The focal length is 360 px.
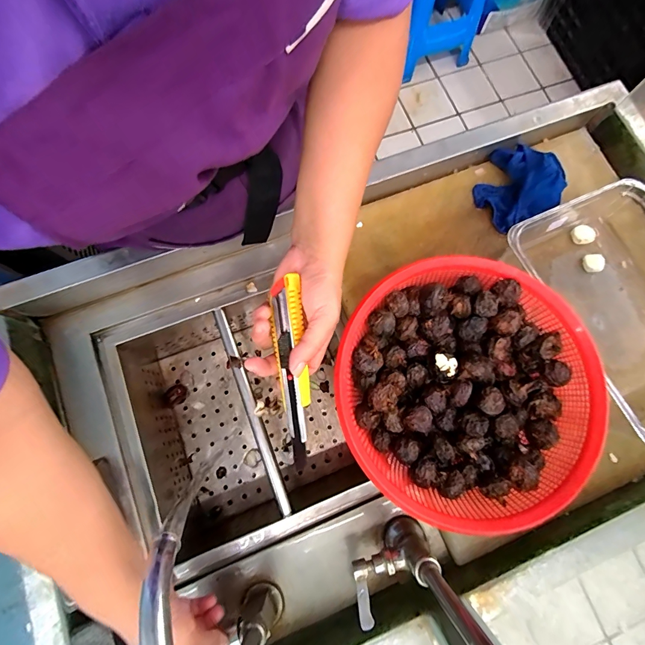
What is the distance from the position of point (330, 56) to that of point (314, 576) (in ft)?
1.79

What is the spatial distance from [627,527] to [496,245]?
1.238ft

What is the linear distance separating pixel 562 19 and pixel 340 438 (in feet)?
6.22

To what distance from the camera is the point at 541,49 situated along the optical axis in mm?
1513

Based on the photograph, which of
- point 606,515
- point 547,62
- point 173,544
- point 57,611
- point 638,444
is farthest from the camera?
point 547,62

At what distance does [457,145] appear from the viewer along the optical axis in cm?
52.9

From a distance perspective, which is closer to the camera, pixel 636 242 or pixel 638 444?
pixel 638 444

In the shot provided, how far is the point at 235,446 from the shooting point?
62.2 centimetres

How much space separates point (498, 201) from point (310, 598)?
23.67 inches

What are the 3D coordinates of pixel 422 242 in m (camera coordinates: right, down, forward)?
(0.148, -0.120, 0.529)

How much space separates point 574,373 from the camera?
16.22 inches

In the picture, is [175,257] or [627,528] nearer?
[627,528]

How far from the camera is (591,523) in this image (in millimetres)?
420

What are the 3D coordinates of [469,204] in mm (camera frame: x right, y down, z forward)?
(227, -183, 550)

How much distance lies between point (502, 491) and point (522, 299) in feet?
0.73

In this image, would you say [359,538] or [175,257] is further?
[175,257]

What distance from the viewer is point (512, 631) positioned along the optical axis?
308mm

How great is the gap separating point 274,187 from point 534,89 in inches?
66.65

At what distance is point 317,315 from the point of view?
30.6cm

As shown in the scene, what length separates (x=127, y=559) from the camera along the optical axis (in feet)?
1.00

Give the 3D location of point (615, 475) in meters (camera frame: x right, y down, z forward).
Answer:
(0.382, 0.199, 0.465)

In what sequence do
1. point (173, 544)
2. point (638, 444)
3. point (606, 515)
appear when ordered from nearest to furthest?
point (173, 544), point (606, 515), point (638, 444)

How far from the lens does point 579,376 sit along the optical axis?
407 millimetres
